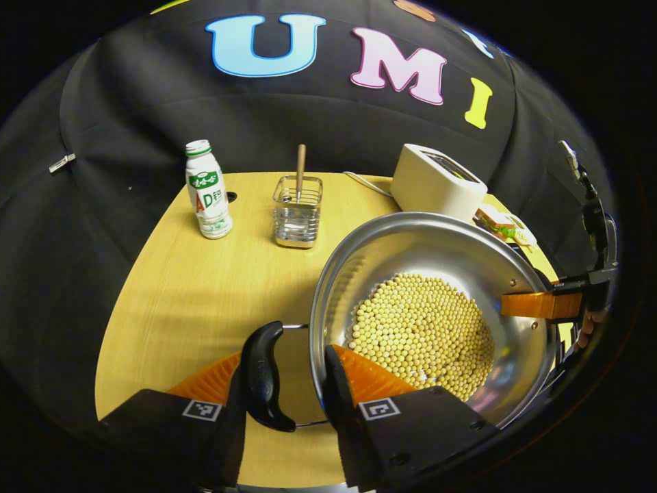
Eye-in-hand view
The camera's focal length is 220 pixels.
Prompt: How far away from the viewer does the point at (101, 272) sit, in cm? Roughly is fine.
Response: 44 centimetres or so.

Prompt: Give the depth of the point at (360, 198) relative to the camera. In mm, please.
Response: The depth is 568 millimetres.

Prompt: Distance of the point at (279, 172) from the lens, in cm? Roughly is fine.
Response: Its depth is about 63 centimetres.

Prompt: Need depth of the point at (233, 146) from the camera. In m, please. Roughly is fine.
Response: Approximately 0.56 metres.

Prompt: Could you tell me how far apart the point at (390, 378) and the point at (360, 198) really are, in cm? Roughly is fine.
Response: I get 53 centimetres.

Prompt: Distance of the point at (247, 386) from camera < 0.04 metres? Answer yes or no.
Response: No.

